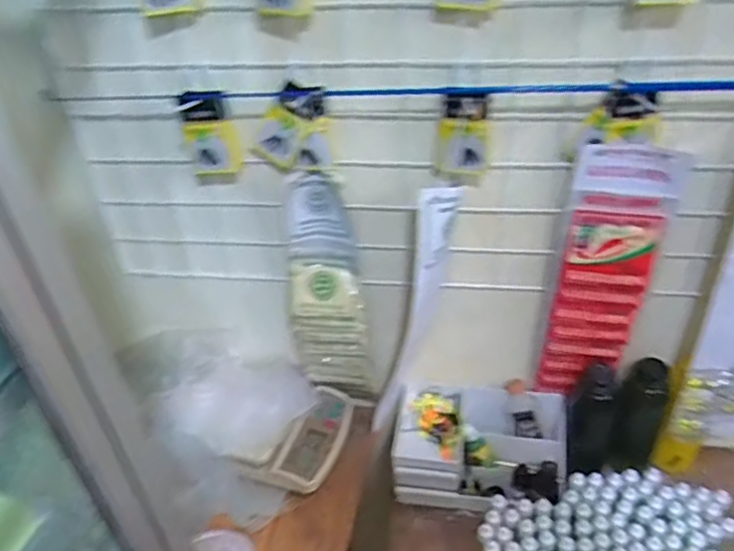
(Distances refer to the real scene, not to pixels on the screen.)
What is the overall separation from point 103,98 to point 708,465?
3.021 ft

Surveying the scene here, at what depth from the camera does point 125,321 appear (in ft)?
3.013

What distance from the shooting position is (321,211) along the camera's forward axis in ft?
2.562

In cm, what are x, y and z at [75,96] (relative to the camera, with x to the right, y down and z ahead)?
(-33.1, -20.3, 73.5)

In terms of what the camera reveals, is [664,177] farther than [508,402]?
No

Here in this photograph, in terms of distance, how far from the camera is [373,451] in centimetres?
91.4

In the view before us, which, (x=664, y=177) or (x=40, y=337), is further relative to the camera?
(x=664, y=177)

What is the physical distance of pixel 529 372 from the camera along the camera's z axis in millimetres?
907

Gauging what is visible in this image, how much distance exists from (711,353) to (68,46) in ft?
2.694

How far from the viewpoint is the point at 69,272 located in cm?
37.5

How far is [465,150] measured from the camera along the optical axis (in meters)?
0.706

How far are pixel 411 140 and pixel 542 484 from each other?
484mm

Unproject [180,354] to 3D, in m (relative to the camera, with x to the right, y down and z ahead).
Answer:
(-0.270, 0.114, 0.936)

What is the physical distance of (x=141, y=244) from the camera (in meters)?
0.861

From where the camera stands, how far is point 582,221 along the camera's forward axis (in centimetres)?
74.9

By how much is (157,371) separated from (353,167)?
0.441 m

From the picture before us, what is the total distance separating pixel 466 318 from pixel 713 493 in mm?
385

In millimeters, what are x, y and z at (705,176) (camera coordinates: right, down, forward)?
(367, -107, 702)

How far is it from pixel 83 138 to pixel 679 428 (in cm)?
85.4

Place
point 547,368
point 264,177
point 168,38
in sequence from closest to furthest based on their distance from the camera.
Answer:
point 168,38 → point 264,177 → point 547,368

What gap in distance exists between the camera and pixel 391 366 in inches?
35.80

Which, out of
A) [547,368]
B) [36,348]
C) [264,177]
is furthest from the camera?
[547,368]

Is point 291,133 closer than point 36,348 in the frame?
No
